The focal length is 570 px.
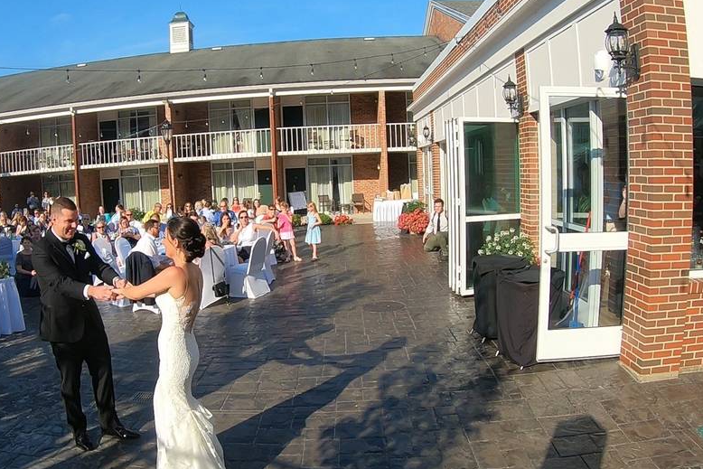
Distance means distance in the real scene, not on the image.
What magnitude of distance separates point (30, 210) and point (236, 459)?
2605 centimetres

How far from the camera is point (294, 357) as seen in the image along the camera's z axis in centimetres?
616

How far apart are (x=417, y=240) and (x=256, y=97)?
38.0ft

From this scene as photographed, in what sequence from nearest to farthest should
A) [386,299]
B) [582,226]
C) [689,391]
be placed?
[689,391] < [582,226] < [386,299]

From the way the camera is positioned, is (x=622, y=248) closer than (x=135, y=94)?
Yes

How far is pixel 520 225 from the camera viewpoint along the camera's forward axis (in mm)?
8598

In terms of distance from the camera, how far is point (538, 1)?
6896 millimetres

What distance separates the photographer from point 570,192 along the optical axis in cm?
686

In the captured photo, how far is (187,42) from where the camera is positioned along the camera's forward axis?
32912mm

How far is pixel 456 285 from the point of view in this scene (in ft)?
28.5

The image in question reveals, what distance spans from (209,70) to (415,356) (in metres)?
23.4

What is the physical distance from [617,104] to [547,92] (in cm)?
87

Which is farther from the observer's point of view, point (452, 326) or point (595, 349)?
point (452, 326)

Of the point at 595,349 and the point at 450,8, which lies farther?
the point at 450,8

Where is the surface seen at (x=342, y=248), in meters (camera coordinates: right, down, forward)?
(-0.22, 0.38, 15.10)

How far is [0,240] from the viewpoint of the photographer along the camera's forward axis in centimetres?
1291

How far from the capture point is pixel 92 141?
1087 inches

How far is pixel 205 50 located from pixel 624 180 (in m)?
29.4

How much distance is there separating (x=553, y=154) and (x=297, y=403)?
4004 mm

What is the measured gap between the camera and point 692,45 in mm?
4845

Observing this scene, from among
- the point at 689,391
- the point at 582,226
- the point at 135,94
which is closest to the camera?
the point at 689,391

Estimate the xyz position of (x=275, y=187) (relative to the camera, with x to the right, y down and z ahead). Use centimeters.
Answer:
(-299, -185, 2260)

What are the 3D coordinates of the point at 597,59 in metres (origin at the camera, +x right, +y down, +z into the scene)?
(2.32, -1.65, 5.28)
